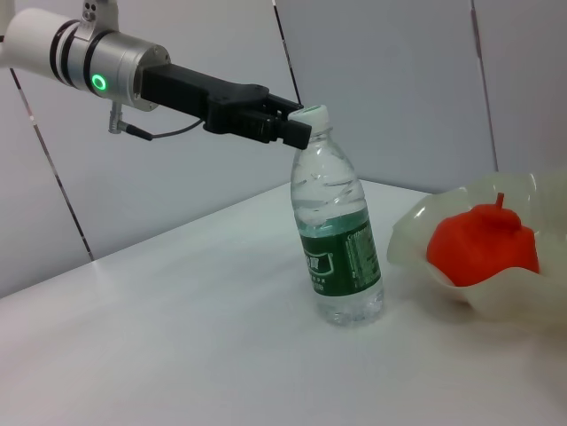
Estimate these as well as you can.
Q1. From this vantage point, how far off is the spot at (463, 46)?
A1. approx. 56.9 centimeters

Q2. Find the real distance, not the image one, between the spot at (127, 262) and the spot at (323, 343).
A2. approx. 42.0 centimeters

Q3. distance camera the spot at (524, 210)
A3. approx. 50.6 centimeters

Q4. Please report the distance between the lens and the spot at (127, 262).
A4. approx. 76.9 centimeters

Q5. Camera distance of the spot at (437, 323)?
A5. approx. 42.5 centimeters

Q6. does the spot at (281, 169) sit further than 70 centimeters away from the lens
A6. yep

